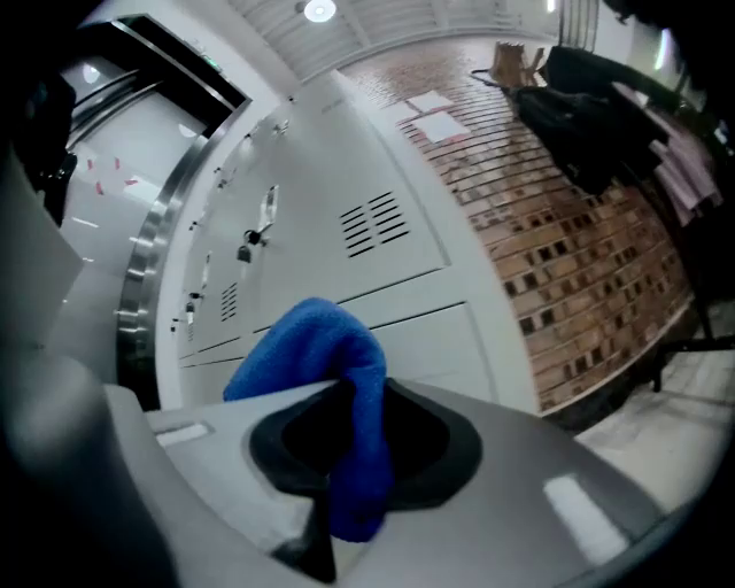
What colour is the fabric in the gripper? The fabric in the gripper is blue.
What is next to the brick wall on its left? A row of pale metal lockers is next to the brick wall.
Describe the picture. A wide-angle view shows a gripper holding a piece of fabric in front of pale metal lockers, with a brick wall and hanging clothes to the right.
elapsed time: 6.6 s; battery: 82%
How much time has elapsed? The elapsed time is 6.6 s.
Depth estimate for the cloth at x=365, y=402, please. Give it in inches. Around 3.8 in.
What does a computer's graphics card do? A graphics card processes and produces the images shown on a computer's display.
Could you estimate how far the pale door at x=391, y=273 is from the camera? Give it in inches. Around 6.0 in.
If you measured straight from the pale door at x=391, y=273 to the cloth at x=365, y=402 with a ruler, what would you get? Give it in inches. Around 4.1 in.
